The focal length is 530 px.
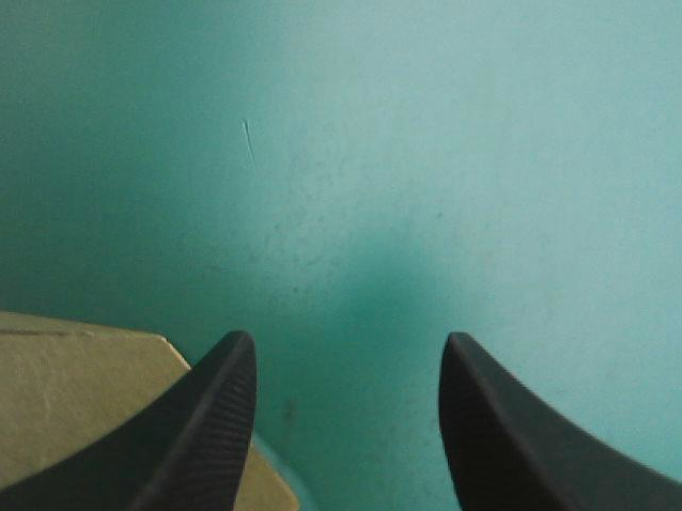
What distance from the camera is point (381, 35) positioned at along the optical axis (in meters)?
0.254

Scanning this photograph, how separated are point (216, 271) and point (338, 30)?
13.3 centimetres

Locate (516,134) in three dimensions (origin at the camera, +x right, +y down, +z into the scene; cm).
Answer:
(8.3, -5.7, 24.9)

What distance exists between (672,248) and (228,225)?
20.7 centimetres

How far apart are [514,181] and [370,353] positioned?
106 mm

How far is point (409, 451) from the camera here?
25.2cm

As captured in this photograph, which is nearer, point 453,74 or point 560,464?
point 560,464

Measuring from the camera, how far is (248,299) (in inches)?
10.20

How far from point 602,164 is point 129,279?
233 mm

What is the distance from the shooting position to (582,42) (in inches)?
9.71

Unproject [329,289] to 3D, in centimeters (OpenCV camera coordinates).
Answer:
(-0.5, 1.6, 25.6)

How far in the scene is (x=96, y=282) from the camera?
266 mm

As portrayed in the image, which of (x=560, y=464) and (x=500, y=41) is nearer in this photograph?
(x=560, y=464)

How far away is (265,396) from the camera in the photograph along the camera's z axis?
25.8 cm

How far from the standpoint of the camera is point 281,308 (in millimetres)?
258

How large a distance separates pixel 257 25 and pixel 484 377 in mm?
222

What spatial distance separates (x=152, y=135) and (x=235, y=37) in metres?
0.064

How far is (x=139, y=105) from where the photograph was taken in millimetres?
264

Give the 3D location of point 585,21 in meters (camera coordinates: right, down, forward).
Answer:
(0.115, -0.110, 0.247)

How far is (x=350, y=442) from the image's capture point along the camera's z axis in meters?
0.255

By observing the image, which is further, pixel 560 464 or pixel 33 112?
pixel 33 112
